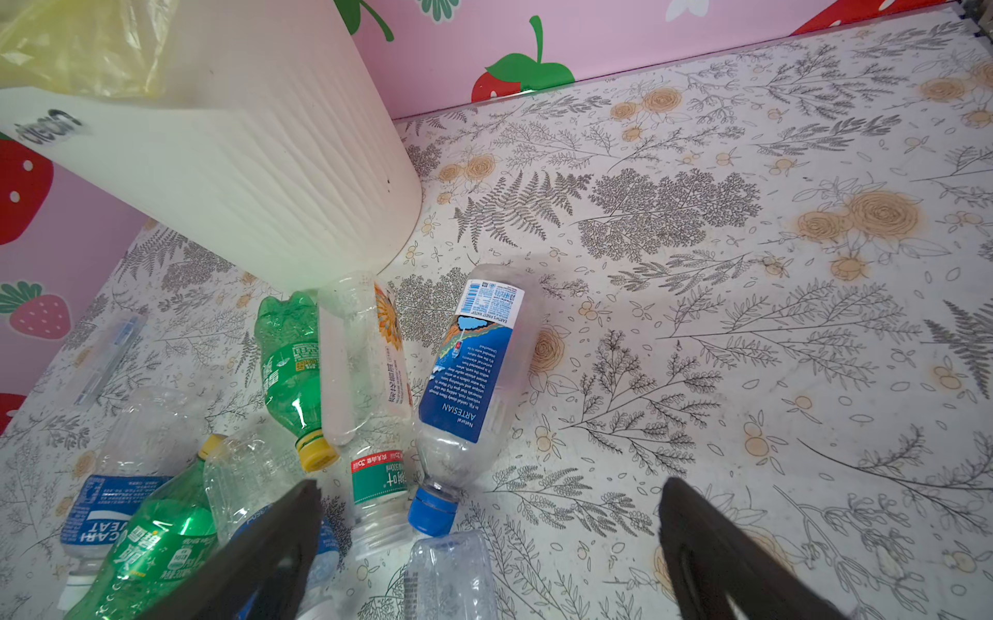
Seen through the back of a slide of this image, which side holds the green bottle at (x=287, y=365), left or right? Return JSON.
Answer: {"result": "right"}
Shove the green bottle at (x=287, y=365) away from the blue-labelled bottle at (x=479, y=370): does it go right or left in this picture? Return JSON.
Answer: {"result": "left"}
